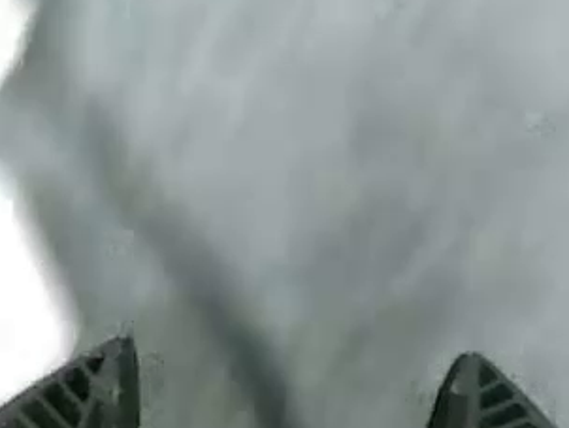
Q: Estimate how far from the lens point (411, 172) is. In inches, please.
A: That's 7.4 in.
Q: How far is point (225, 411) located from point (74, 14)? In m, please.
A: I'd say 0.085 m.
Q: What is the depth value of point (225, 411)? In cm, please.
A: Estimated at 16.0 cm.
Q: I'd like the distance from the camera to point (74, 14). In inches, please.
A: Approximately 6.7 in.
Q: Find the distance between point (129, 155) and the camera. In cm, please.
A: Its depth is about 16.7 cm.
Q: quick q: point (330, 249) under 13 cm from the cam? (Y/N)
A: N
